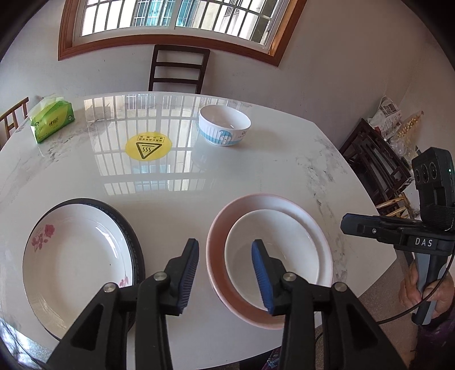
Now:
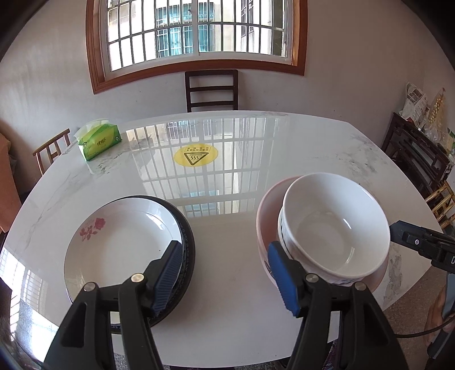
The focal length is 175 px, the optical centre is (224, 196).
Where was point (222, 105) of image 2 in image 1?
[186, 83]
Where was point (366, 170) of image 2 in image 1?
[325, 178]
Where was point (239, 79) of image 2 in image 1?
[210, 59]
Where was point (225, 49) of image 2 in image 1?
[203, 26]
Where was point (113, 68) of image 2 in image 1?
[83, 33]
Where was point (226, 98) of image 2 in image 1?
[192, 77]
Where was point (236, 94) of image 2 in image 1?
[203, 73]
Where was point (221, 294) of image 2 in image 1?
hidden
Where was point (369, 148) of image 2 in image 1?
[330, 154]
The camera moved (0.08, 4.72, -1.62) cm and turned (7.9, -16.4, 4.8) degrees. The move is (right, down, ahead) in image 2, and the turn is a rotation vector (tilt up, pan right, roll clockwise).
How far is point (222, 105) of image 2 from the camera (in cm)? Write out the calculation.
In image 1: (186, 83)
Lens distortion: too large to triangulate
Estimated depth ~ 107.7 cm
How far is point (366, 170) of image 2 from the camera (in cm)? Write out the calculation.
In image 1: (325, 178)
Lens distortion: too large to triangulate
Estimated depth ~ 35.5 cm
